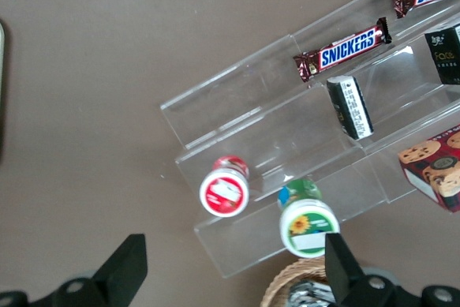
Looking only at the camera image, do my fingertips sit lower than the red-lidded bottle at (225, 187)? Yes.
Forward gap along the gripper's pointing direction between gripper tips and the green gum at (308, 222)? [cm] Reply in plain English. The forward offset of the green gum at (308, 222) from the gripper's fingertips along the tool axis is 12 cm.
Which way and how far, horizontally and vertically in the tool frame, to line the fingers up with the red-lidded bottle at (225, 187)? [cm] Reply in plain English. The alignment correction needed for the red-lidded bottle at (225, 187) in the end effector's frame is 3 cm to the left and 3 cm down.
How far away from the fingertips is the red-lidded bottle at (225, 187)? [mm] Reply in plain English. The Euclidean distance from the gripper fingertips to the red-lidded bottle at (225, 187) is 190 mm.
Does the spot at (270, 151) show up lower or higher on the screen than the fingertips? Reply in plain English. The spot at (270, 151) is higher in the frame.
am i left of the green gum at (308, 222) Yes.
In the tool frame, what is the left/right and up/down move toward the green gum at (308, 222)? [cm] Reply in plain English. The alignment correction needed for the green gum at (308, 222) in the gripper frame is 6 cm to the right and 5 cm down.
